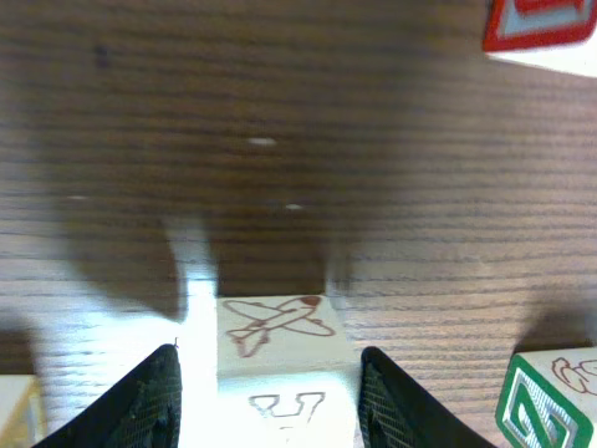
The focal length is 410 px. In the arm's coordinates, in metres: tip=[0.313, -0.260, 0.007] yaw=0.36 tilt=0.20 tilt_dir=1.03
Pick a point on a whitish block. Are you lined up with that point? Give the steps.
Whitish block: at (289, 365)
Going straight down, the gripper lands at: (265, 367)
Offset right in the image ≈ 0.003 m
Offset up in the image ≈ 0.010 m
Image right, in the arm's axes = (cos(yaw), sin(yaw)) = (cos(0.36), sin(0.36)) = (0.936, 0.352)
Image up, in the arm's axes = (-sin(yaw), cos(yaw)) = (-0.352, 0.936)
Move = offset right × image right + offset up × image up = 0.003 × (0.936, 0.352) + 0.010 × (-0.352, 0.936) = (-0.001, 0.010) m
New position = tip + move = (0.313, -0.260) + (-0.001, 0.010) = (0.312, -0.250) m
Distance to move = √((-0.001)² + 0.010²) = 0.010 m
Lined up (within 0.02 m)? 0.010 < 0.02, so yes
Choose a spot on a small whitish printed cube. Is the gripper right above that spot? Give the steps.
Small whitish printed cube: at (577, 402)
Going straight down, the gripper lands at: (265, 367)
Offset right in the image ≈ 0.081 m
Offset up in the image ≈ -0.014 m
Image right, in the arm's axes = (cos(yaw), sin(yaw)) = (cos(0.36), sin(0.36)) = (0.936, 0.352)
Image up, in the arm's axes = (-sin(yaw), cos(yaw)) = (-0.352, 0.936)
Move = offset right × image right + offset up × image up = 0.081 × (0.936, 0.352) + (-0.014) × (-0.352, 0.936) = (0.081, 0.015) m
New position = tip + move = (0.313, -0.260) + (0.081, 0.015) = (0.394, -0.245) m
Distance to move = √(0.081² + 0.015²) = 0.082 m
Lined up (within 0.02 m)? 0.082 ≥ 0.02, so no
